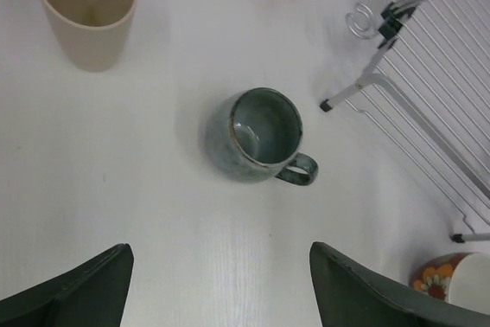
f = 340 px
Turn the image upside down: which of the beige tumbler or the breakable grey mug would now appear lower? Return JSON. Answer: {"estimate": "the beige tumbler"}
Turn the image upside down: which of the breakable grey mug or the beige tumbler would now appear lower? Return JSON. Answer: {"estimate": "the beige tumbler"}
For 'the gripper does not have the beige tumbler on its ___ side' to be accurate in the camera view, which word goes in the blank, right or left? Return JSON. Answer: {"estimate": "right"}
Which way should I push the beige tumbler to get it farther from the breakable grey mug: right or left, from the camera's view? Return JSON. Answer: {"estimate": "left"}
